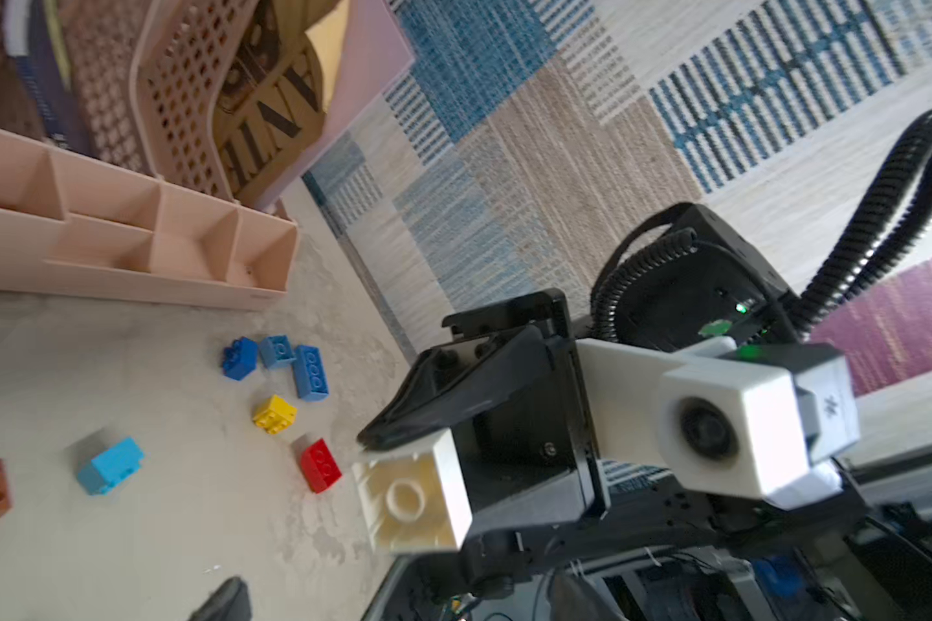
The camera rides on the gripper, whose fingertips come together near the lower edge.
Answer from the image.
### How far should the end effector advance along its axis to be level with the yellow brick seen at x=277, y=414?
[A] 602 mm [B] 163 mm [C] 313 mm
C

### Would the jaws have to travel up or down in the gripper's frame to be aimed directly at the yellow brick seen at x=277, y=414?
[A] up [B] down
B

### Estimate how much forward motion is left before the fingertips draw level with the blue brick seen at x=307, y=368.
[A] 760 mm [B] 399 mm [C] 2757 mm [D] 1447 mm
B

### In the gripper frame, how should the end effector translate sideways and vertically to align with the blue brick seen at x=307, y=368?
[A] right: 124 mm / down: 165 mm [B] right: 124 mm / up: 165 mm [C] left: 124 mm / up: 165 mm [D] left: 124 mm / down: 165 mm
D

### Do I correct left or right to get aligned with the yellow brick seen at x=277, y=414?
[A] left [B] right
A

